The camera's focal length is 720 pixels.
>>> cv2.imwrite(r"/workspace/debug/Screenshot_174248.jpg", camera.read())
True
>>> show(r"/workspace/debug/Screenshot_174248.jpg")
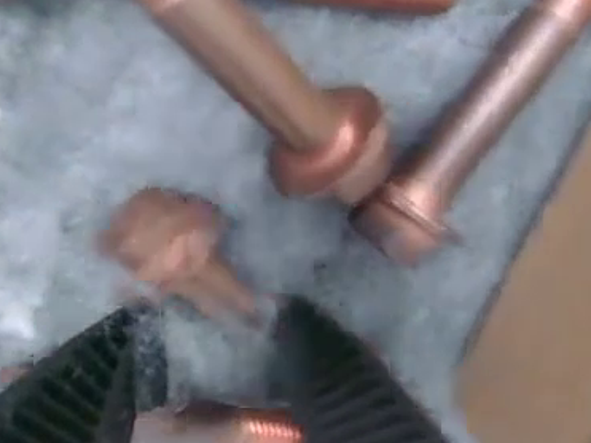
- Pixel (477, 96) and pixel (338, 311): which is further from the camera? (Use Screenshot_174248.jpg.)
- pixel (338, 311)
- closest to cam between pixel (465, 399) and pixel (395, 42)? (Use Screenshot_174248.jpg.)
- It looks like pixel (395, 42) is nearer.
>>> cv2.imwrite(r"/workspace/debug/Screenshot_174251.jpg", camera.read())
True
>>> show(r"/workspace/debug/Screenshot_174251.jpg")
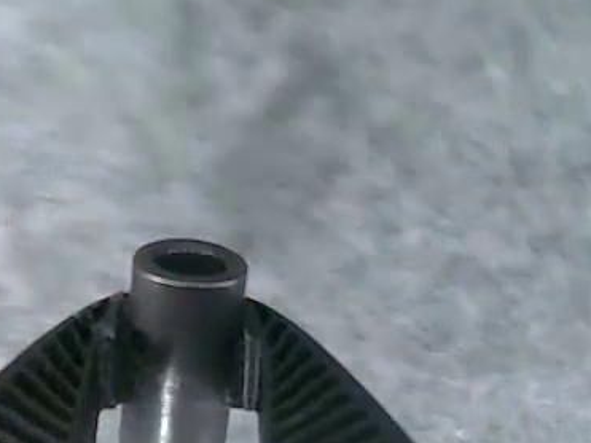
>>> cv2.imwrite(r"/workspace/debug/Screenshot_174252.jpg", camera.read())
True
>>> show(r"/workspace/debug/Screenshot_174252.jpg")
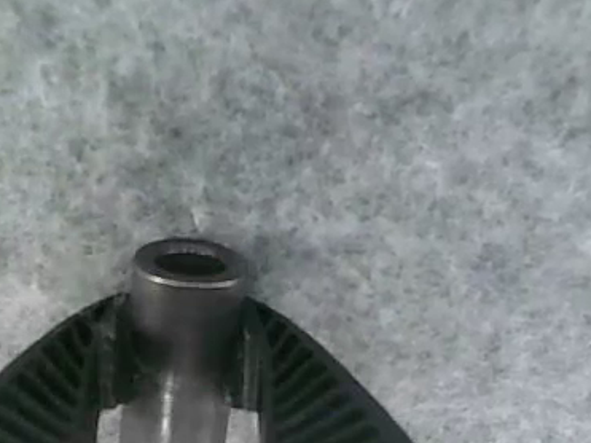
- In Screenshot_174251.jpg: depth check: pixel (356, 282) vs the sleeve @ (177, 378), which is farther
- Pixel (356, 282) is farther.
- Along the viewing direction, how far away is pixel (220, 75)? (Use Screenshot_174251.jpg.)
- Pixel (220, 75) sits about 13.4 centimeters away.
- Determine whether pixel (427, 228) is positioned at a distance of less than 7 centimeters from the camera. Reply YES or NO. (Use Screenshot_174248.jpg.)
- NO
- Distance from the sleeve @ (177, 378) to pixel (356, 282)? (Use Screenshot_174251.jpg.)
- Roughly 5.4 centimeters in a straight line.
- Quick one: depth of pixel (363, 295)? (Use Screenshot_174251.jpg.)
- Its depth is about 15.3 centimeters.
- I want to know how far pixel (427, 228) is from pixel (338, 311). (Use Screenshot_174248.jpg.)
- roughly 2.9 centimeters
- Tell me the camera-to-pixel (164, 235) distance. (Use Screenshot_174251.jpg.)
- About 14.5 centimeters from the camera.
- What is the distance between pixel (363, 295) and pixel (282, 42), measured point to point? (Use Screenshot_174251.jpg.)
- It comes to 5.6 centimeters.
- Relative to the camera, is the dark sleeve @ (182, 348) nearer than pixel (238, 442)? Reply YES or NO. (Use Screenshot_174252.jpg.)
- YES
